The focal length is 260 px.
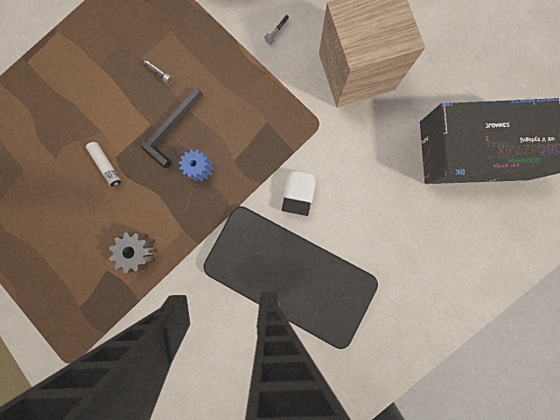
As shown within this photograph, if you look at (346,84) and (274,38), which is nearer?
(346,84)

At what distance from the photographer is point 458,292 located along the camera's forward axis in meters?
0.228

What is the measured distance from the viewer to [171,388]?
230 millimetres

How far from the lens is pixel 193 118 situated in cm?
25.0

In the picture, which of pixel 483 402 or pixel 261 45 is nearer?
pixel 261 45

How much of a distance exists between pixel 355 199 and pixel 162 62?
228mm

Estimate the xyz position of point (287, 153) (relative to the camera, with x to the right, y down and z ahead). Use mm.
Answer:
(7, -52, 244)

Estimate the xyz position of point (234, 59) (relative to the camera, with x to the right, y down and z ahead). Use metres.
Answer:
(-0.044, -0.145, 0.254)

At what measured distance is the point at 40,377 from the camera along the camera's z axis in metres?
0.235

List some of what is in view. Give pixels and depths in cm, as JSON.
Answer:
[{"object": "battery", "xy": [103, 164], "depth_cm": 23.9}, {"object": "plug", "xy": [298, 192], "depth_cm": 22.9}, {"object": "cube", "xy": [367, 47], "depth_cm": 19.2}, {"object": "bolt", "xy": [164, 76], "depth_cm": 24.5}, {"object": "gear", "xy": [199, 169], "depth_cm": 22.8}, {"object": "hex key", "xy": [167, 128], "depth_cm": 24.3}]

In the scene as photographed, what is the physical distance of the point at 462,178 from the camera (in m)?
0.214

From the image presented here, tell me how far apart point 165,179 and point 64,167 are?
0.100m

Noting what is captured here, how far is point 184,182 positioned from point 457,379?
1274 mm

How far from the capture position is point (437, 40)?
250 mm

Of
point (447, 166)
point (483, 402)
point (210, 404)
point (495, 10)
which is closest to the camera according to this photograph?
point (447, 166)

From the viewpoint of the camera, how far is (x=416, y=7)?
254mm

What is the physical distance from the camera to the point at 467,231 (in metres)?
0.233

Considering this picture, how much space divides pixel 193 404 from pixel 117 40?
349mm
